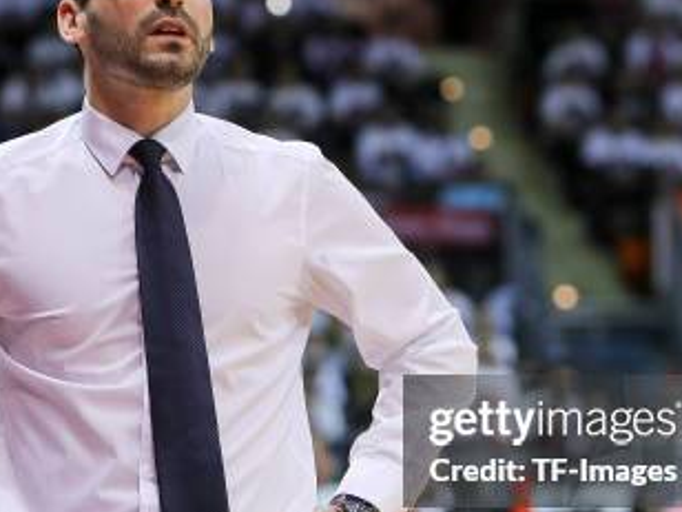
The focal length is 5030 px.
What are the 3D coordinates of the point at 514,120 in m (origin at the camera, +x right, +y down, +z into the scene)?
(1.76, -1.37, 50.94)

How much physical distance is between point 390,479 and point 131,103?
84 centimetres

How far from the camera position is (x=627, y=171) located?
147ft

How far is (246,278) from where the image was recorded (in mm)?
8749

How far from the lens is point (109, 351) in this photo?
8550 mm

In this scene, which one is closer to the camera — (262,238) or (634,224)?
(262,238)

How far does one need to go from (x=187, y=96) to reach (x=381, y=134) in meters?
34.6

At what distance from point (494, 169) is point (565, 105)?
907mm

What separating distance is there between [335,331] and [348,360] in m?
1.14

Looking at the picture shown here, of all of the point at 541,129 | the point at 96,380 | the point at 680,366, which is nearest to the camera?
the point at 96,380

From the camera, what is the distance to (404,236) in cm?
3879

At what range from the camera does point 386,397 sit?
909 cm

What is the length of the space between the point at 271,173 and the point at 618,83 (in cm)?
3923

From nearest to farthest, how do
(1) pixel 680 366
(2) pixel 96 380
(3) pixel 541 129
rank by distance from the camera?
(2) pixel 96 380
(1) pixel 680 366
(3) pixel 541 129

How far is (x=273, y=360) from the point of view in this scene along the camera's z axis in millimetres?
8795

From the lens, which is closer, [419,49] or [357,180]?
[357,180]

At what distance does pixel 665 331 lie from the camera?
136ft

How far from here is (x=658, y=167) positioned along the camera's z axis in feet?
147

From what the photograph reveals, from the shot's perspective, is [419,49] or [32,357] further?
[419,49]

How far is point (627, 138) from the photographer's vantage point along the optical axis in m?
45.8

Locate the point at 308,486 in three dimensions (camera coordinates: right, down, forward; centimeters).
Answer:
(-6, 41, 888)

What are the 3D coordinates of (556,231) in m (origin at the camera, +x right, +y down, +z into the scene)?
(1.94, -0.22, 45.19)

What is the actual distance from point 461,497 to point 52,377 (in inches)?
69.1
